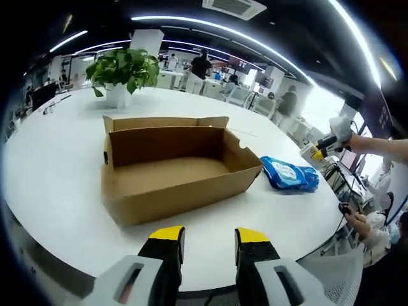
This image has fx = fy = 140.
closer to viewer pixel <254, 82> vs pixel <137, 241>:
pixel <137, 241>
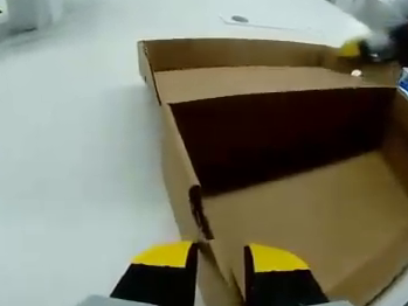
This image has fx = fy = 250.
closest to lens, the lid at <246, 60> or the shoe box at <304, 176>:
the shoe box
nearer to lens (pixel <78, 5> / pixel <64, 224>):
pixel <64, 224>
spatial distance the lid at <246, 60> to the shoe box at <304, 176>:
17 centimetres
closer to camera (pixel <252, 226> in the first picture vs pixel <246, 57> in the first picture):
pixel <252, 226> in the first picture
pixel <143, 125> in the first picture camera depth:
36 centimetres
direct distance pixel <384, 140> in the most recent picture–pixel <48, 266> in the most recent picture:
37 centimetres
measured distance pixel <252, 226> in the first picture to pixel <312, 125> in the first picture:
465 centimetres
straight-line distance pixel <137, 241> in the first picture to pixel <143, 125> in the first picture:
32 centimetres
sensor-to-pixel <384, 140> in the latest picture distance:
25 centimetres
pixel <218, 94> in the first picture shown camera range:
270 centimetres
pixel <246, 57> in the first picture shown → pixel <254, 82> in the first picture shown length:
281 centimetres
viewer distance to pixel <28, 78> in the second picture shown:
29 centimetres
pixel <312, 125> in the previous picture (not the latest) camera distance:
327 centimetres
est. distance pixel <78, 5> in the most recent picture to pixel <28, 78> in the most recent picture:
33 centimetres
